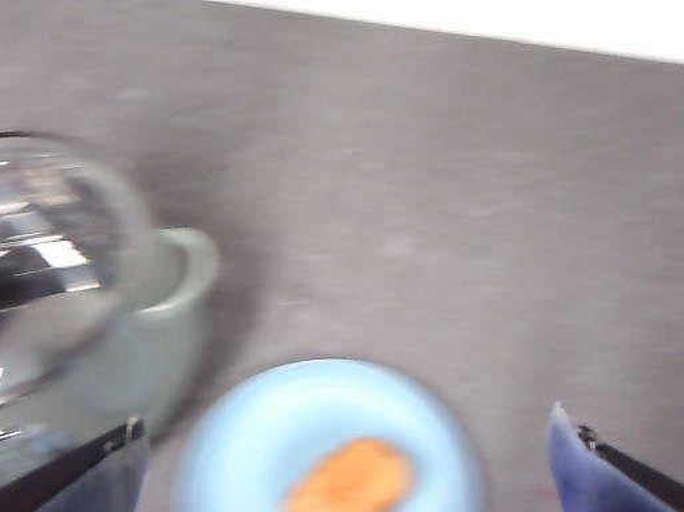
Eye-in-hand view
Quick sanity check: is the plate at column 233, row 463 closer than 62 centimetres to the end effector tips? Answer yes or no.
yes
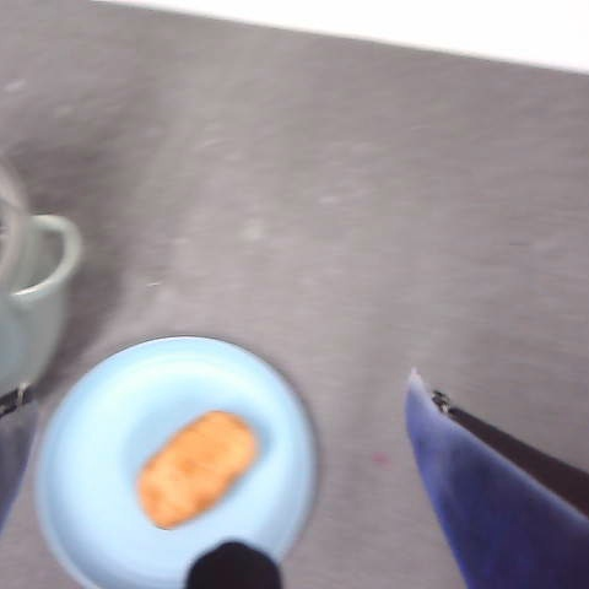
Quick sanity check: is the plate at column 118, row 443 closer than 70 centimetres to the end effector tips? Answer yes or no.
yes
